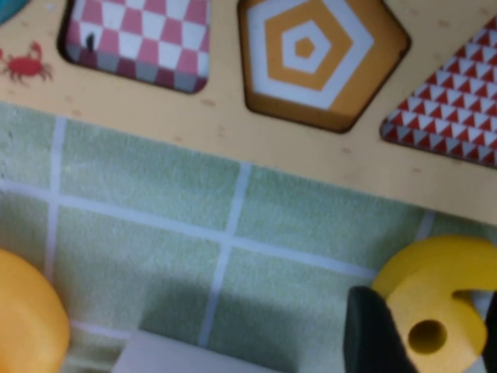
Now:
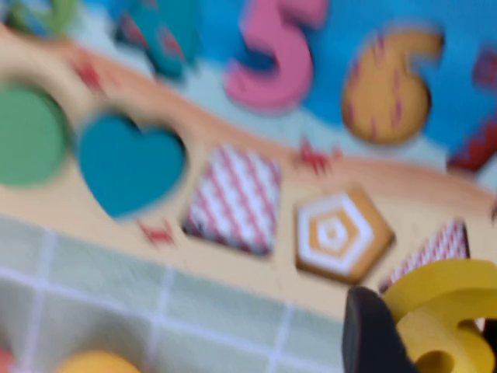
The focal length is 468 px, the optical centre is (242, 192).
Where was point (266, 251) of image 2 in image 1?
[199, 83]
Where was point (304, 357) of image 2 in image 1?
[268, 241]
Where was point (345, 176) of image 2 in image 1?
out of view
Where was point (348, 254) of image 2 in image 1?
[329, 81]
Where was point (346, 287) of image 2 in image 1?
[327, 134]
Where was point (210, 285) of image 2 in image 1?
[123, 143]
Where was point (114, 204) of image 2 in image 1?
out of view
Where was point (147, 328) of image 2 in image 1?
[42, 209]
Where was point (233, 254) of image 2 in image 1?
[146, 88]
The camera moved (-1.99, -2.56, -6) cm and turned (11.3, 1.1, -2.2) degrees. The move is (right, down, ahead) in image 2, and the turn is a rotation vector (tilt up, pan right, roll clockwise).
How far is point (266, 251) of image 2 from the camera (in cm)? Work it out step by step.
Same point in image 1: (199, 83)
Lens distortion: small
With the camera's turn undone = (199, 83) rotated by (-11.3, -1.1, 2.2) degrees = (194, 175)
Disparity in y = 175 - 251 = -76 px
Pixels from centre = 175 - 192 = -17 px
Depth = (focal length · move down - pixels from centre · move ahead) / disparity = (468 · (-2.56) - (-17) · (-6)) / (-76) = (-1198.08 - 102) / (-76) = -1300.08 / (-76) = 17.1 cm
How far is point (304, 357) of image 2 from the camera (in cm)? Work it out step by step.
Same point in image 1: (268, 241)
Lens distortion: small
With the camera's turn undone = (268, 241) rotated by (-11.3, -1.1, 2.2) degrees = (256, 338)
Disparity in x = 256 - 304 = -48 px
Pixels from centre = 256 - 242 = 14 px
Depth = (focal length · move right - pixels from centre · move ahead) / disparity = (468 · (-1.99) - 14 · (-6)) / (-48) = (-931.32 - (-84)) / (-48) = -847.32 / (-48) = 17.7 cm
